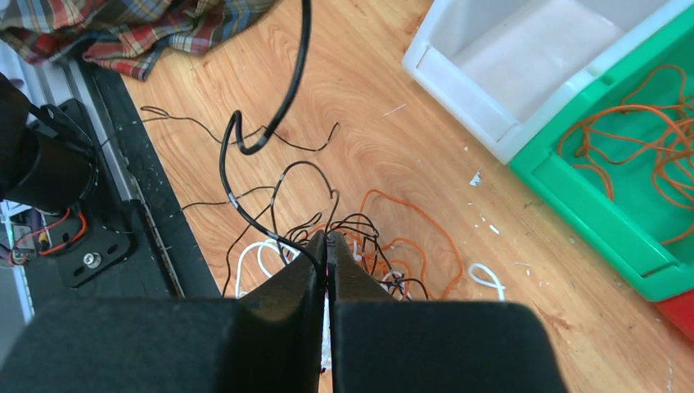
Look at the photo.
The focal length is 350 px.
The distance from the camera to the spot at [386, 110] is 31.6 centimeters.
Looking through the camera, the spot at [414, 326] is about 3.2 centimeters away.
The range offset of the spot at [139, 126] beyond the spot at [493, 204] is 8.9 centimeters.
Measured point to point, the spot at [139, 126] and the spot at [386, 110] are 25.6 centimeters apart.
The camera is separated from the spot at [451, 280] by 26.3 centimeters.
